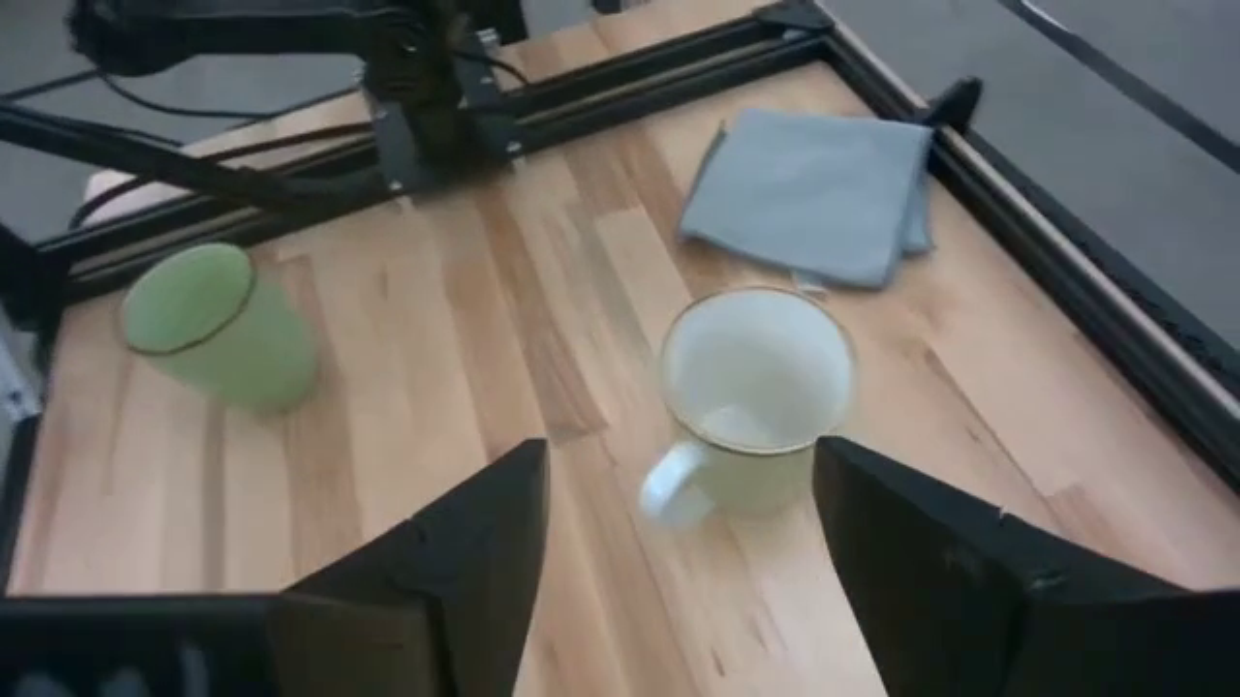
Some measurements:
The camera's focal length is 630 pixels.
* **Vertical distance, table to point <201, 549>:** 0.0 centimetres
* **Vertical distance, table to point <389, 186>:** 2.3 centimetres
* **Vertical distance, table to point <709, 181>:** 1.8 centimetres
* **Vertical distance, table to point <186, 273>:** 10.0 centimetres
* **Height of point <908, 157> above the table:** 2.2 centimetres
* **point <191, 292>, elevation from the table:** 9.7 centimetres
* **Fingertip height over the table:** 27.8 centimetres
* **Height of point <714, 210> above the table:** 1.7 centimetres
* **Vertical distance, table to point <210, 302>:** 9.5 centimetres
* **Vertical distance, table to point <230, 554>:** 0.0 centimetres
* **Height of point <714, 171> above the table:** 1.9 centimetres
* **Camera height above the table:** 38.1 centimetres
